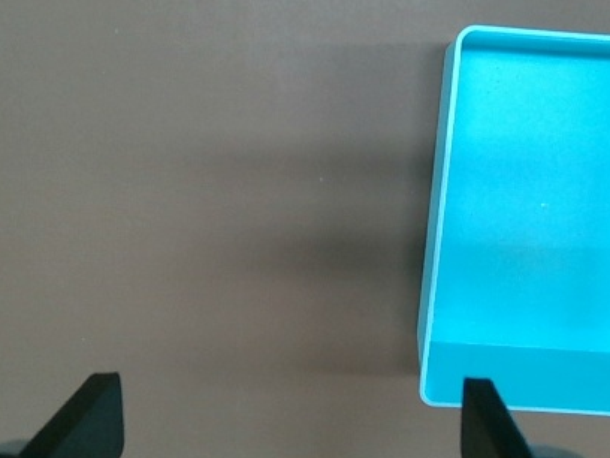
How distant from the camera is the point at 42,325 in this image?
624mm

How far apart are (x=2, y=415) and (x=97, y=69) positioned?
1.284 ft

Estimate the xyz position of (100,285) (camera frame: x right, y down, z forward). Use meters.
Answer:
(-0.207, 0.056, 0.606)

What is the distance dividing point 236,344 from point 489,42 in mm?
385

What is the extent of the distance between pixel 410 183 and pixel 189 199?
21.7 centimetres

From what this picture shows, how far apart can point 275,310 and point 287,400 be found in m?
0.102

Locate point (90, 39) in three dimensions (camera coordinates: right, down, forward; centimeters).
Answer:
(-20.0, -17.7, 53.7)

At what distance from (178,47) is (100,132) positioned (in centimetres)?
11.3

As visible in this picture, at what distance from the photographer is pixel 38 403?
0.650 metres

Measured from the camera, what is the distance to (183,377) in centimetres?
63.0

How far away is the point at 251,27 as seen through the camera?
1.718 ft

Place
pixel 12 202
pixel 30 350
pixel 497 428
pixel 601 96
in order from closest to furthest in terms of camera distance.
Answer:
pixel 497 428 → pixel 601 96 → pixel 12 202 → pixel 30 350

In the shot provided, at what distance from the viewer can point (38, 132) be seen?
0.566 metres

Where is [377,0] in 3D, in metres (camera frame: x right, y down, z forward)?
(0.066, -0.208, 0.509)

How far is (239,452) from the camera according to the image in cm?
65.1

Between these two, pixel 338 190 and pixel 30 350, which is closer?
pixel 338 190

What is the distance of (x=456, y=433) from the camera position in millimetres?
627

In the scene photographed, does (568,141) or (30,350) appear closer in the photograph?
(568,141)

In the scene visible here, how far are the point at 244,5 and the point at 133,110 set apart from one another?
0.476 feet

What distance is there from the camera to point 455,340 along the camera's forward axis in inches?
23.48

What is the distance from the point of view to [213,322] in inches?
23.99

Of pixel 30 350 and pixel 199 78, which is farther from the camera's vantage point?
pixel 30 350

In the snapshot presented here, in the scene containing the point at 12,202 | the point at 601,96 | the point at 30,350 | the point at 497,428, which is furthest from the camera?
the point at 30,350
